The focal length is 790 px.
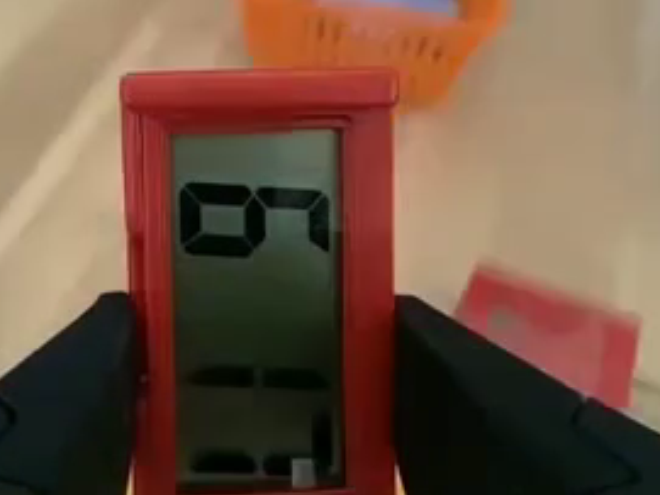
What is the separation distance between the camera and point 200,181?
99 millimetres

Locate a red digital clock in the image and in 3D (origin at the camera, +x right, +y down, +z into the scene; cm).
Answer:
(261,318), at (-0.9, 0.9, 10.2)

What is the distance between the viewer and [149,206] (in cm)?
9.7

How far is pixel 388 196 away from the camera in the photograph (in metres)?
0.10

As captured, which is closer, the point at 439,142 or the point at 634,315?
the point at 634,315

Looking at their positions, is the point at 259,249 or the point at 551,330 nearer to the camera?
the point at 259,249

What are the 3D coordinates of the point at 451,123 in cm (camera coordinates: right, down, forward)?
(5.3, -5.7, 37.3)

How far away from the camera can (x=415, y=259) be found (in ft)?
1.07

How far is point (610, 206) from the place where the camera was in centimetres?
35.7

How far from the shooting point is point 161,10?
1.299 ft

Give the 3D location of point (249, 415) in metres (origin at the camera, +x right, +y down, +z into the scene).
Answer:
(-0.011, 0.022, 0.103)

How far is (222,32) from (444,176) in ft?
0.44

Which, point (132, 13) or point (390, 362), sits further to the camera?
point (132, 13)

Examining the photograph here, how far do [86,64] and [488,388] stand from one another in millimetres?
330

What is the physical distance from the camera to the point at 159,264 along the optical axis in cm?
9.8

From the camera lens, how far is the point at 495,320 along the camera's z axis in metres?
0.28

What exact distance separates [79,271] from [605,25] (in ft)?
0.98

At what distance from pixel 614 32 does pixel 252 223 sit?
378 millimetres
